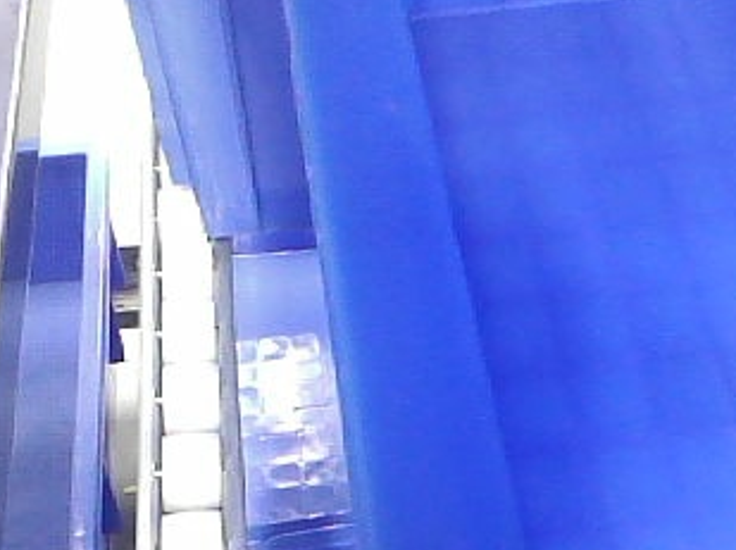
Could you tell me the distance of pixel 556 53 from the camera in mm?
367

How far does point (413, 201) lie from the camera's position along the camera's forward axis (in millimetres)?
188

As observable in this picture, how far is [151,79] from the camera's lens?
41.6cm

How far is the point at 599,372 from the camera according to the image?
0.997 ft

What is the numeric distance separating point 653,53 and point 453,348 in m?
0.225

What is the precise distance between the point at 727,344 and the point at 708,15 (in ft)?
0.407

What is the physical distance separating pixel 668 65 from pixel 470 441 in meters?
0.237

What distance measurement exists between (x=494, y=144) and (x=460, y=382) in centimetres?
19.2

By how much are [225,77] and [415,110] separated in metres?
0.210

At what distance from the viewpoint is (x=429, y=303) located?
6.85 inches

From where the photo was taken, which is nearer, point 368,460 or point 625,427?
point 368,460

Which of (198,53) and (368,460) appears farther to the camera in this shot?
(198,53)

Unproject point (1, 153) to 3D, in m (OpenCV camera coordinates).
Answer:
(-0.155, -0.051, 0.509)

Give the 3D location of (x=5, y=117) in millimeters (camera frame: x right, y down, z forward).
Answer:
(-159, -69, 527)

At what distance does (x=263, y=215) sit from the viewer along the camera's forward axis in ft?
1.681

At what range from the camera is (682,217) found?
330mm

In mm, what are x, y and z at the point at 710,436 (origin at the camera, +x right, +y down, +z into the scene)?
(88, 42, 291)

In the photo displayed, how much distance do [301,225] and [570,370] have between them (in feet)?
0.758

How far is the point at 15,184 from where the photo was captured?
0.513 meters

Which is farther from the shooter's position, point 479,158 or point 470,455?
point 479,158

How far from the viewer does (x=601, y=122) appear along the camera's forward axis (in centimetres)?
35.0
